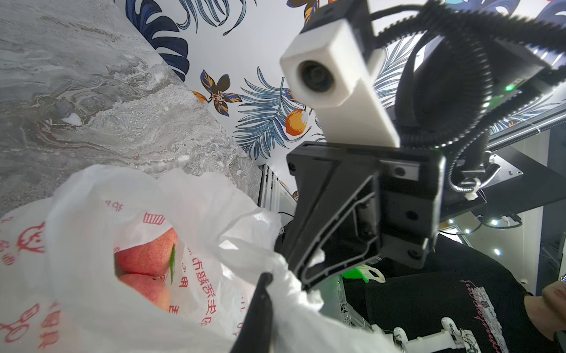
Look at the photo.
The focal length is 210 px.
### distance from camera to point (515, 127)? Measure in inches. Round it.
About 26 in.

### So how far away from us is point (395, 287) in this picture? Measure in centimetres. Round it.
116 cm or so.

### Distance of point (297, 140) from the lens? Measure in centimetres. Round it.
Roughly 69 cm.

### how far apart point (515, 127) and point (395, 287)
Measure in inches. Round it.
That's roughly 34 in.

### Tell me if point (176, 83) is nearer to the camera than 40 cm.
Nope.

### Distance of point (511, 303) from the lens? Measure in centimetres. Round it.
That's 102 cm.

